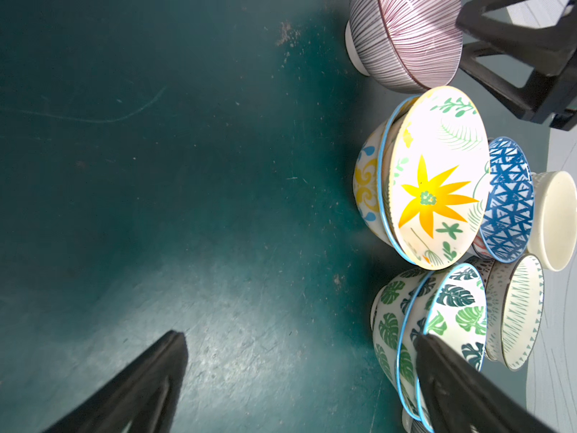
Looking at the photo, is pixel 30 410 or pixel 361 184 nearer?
pixel 30 410

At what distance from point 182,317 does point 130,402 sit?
3.04 inches

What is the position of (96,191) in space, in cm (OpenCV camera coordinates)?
(-9.1, -1.1, 12.1)

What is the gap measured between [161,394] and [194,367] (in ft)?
0.229

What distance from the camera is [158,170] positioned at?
13.3cm

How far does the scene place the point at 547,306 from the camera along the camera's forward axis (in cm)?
50.9

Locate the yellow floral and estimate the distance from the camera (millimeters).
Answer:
(435, 179), 208 millimeters

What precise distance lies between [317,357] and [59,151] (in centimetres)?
20.0

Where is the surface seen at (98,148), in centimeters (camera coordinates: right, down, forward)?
(-9.0, -3.0, 12.0)

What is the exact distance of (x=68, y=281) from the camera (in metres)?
0.118

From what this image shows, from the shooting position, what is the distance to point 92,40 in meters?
0.117

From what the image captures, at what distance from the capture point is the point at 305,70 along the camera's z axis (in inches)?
6.95

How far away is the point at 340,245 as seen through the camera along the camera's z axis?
0.202 metres

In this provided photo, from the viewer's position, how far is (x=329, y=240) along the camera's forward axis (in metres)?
0.196

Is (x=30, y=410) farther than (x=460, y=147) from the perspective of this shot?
No

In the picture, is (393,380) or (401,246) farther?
(393,380)

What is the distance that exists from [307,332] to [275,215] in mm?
90

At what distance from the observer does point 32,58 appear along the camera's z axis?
0.353ft
